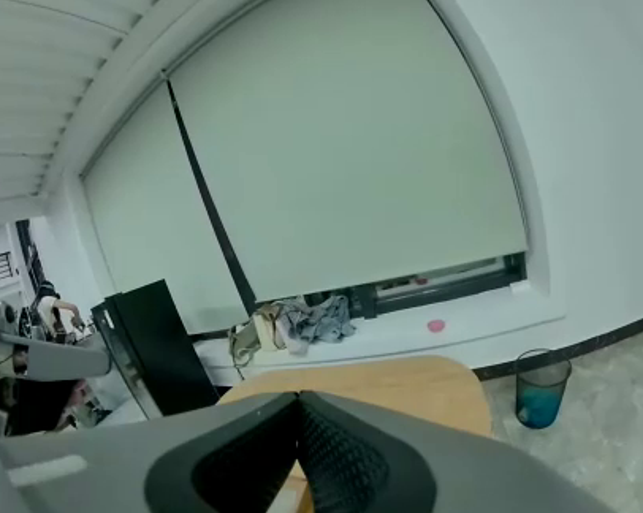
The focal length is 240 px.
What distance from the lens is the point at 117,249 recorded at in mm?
1963

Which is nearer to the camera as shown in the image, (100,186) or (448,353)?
(448,353)

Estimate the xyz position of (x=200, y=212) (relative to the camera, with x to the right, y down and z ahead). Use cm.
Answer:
(-83.7, -31.4, 152.7)

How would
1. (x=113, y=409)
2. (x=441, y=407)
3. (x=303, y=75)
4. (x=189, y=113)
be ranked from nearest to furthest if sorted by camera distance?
(x=441, y=407) → (x=303, y=75) → (x=189, y=113) → (x=113, y=409)

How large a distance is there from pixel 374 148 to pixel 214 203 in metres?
1.070

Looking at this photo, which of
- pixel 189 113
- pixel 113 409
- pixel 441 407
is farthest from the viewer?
pixel 113 409

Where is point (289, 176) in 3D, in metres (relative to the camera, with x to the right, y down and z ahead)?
(-0.178, -0.452, 1.303)

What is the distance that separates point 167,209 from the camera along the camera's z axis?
1.614 meters

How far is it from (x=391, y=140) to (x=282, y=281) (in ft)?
3.351

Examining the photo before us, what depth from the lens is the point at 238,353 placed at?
4.603 feet

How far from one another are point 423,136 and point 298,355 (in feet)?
4.261

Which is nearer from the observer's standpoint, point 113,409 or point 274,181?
point 274,181

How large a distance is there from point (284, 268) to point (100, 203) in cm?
224.4

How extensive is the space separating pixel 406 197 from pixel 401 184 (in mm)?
65

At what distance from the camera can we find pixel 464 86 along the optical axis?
35.66 inches

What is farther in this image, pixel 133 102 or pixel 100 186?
pixel 100 186

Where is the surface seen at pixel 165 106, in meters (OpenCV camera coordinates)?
(-1.130, -1.140, 1.412)

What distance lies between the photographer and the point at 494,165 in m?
0.948

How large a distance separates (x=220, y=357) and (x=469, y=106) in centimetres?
206.3

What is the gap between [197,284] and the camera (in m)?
1.690

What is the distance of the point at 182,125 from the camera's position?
1429 millimetres

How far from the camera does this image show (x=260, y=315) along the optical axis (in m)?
1.352

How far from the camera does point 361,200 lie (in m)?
1.207
